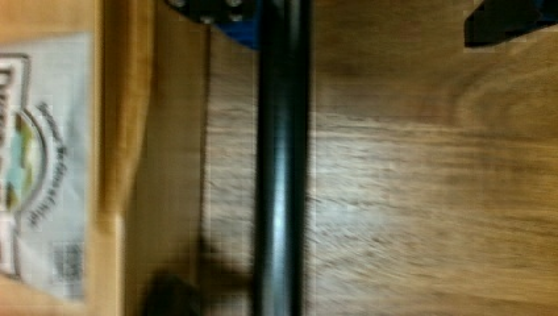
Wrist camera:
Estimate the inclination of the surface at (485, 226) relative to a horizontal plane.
0 degrees.
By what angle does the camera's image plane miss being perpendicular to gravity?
5 degrees.
